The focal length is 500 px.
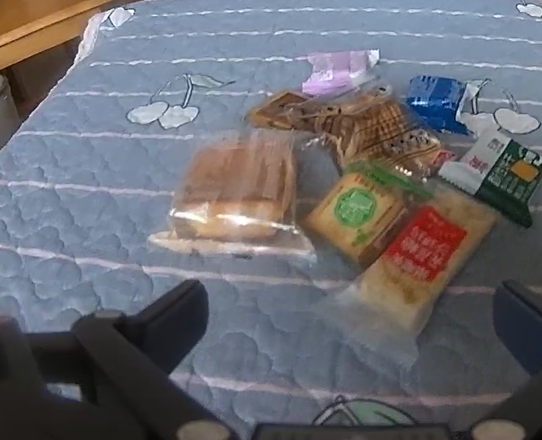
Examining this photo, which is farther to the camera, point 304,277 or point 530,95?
point 530,95

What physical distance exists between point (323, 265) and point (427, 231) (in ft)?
0.180

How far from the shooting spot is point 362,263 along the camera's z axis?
0.248m

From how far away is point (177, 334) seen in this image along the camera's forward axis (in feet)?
0.393

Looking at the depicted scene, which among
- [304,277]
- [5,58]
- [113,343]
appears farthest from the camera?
[5,58]

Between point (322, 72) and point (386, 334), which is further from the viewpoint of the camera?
point (322, 72)

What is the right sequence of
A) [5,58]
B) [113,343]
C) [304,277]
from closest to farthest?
[113,343], [304,277], [5,58]

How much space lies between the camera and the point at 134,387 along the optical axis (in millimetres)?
76

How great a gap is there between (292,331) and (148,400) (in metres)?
0.159

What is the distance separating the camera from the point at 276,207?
0.249 meters

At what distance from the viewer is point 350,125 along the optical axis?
29.8 centimetres

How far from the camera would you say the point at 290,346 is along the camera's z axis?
22.1 cm

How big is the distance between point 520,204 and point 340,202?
0.099m

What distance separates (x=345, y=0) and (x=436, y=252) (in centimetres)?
39.4

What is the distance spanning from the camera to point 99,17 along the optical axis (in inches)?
22.31

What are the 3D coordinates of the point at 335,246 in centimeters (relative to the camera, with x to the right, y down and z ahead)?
(3.3, 1.4, 25.9)

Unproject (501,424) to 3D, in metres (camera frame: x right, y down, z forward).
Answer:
(0.031, 0.030, 0.062)

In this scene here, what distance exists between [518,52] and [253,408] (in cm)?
39.2

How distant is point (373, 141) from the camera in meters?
0.292

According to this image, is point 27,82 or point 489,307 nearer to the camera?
point 489,307

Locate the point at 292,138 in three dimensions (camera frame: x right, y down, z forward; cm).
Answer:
(1.4, -5.4, 32.8)

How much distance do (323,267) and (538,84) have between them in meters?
0.261

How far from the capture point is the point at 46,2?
0.882m
